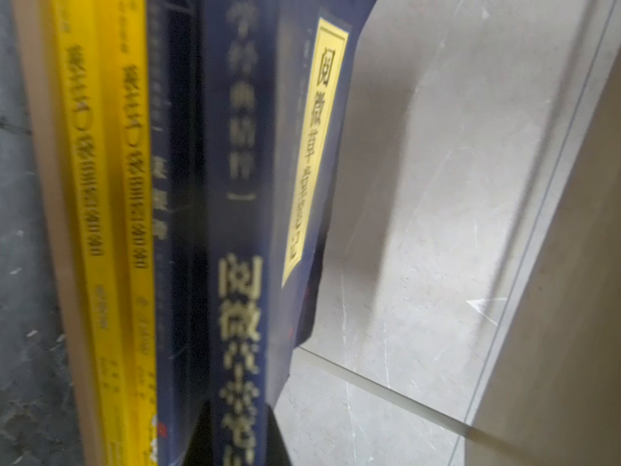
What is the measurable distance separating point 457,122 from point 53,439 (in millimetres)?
393

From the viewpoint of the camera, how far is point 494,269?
398 mm

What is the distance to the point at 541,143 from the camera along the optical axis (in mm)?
356

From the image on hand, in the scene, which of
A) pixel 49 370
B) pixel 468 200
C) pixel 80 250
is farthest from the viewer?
pixel 468 200

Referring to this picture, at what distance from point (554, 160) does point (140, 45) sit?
14.69 inches

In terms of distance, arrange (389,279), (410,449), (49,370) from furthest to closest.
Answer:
1. (410,449)
2. (389,279)
3. (49,370)

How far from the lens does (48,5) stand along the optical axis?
0.255 ft

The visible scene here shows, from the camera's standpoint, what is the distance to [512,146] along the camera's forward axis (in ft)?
1.189

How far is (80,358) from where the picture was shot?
0.121m

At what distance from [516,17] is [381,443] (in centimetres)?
47.2

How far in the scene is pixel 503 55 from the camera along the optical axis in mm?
344

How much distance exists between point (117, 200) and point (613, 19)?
0.394 m

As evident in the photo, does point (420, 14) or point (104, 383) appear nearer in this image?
point (104, 383)

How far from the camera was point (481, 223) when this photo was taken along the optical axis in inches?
15.30

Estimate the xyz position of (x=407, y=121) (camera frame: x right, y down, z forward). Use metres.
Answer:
(0.093, -0.107, 0.379)

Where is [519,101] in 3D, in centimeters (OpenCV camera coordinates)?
(17.8, -11.1, 35.1)

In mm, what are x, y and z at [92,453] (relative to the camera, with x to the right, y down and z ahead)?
(-96, 91, 139)

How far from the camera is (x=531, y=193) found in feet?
1.211

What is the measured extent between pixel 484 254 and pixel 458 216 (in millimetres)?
44

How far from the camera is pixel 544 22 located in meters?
0.331

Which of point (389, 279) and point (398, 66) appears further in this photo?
point (389, 279)

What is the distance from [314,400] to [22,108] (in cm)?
49.9

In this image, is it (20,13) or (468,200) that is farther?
(468,200)
